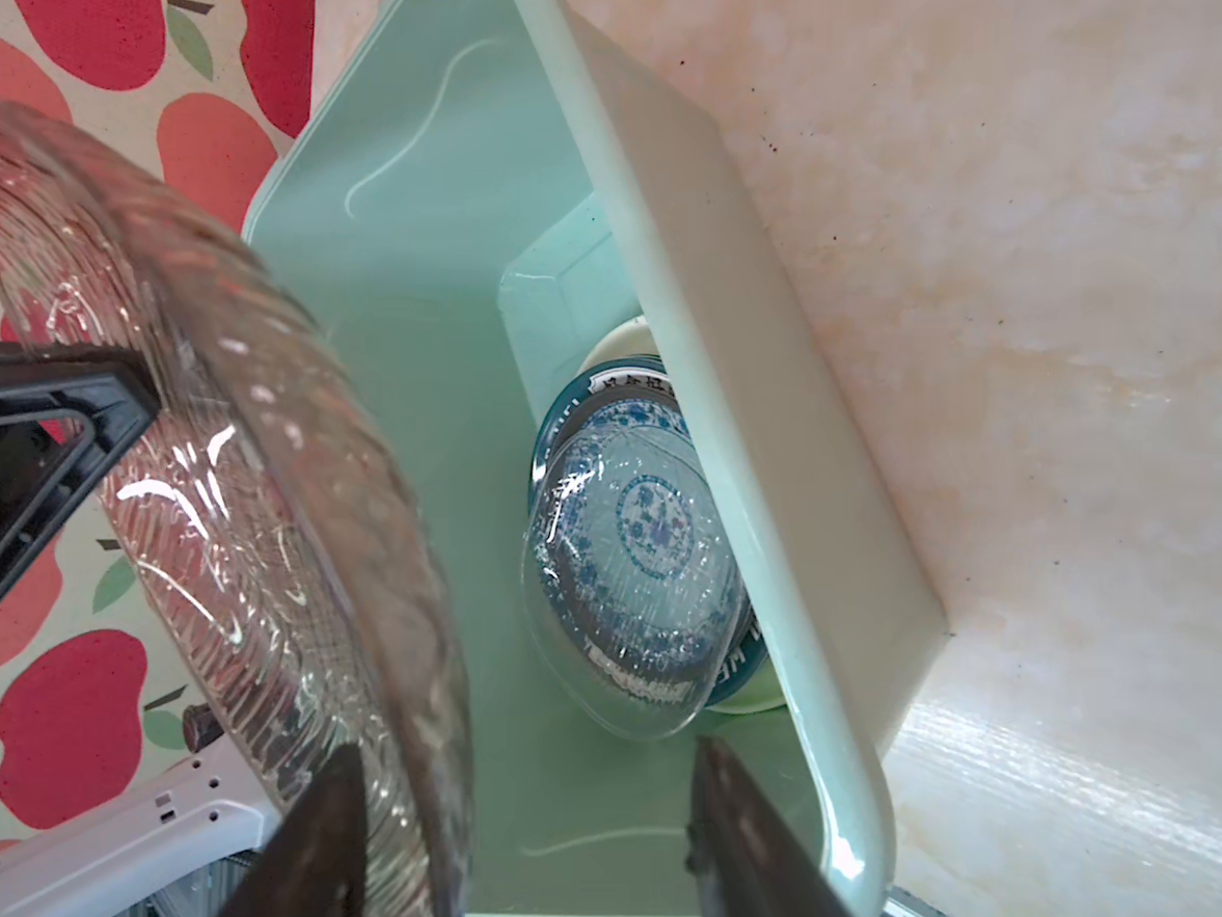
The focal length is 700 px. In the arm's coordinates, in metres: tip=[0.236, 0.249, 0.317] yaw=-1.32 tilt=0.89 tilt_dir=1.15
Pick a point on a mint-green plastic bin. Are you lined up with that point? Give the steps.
Mint-green plastic bin: pixel (505, 194)
Spot straight below the gripper: (995, 531)
Error right in the image ~ -0.238 m
Error up in the image ~ 0.176 m
Image right, in the arm's axes = (cos(yaw), sin(yaw)) = (cos(-1.32), sin(-1.32)) = (0.248, -0.969)
Image up, in the arm's axes = (-sin(yaw), cos(yaw)) = (0.969, 0.248)
Move = error right * image right + error up * image up = -0.238 * (0.248, -0.969) + 0.176 * (0.969, 0.248) = (0.112, 0.274) m
Goal = tip + move = (0.236, 0.249) + (0.112, 0.274) = (0.348, 0.523) m
Distance to move = sqrt(0.112**2 + 0.274**2) = 0.296 m
Lined up (within 0.02 m)? 0.296 >= 0.02, so no
